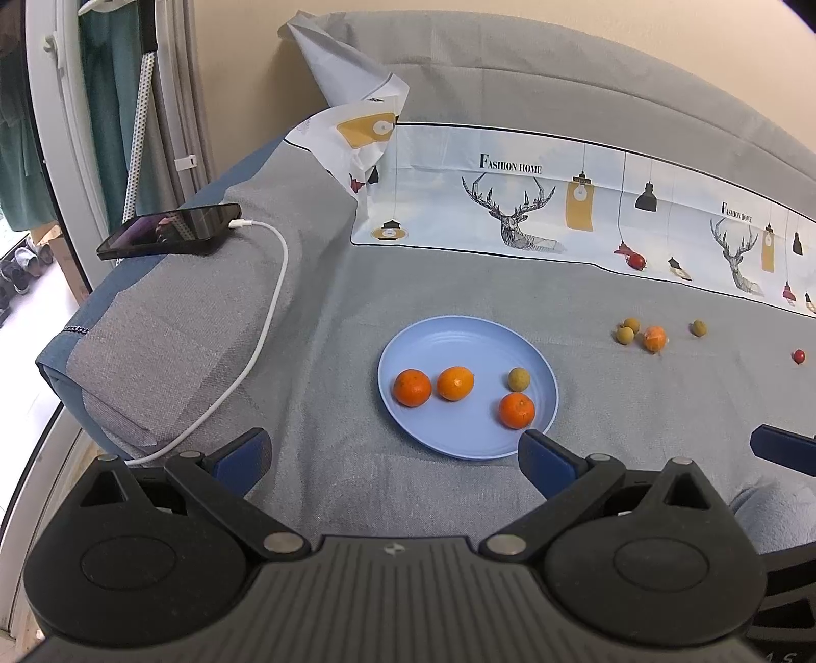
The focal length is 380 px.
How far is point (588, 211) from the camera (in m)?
0.666
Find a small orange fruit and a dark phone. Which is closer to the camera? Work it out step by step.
Small orange fruit: at (412, 385), depth ~ 36.5 cm
Dark phone: at (197, 229), depth ~ 29.5 cm
Depths: 29.5 < 36.5
Closer: dark phone
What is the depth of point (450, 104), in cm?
59.4
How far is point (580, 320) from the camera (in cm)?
49.7
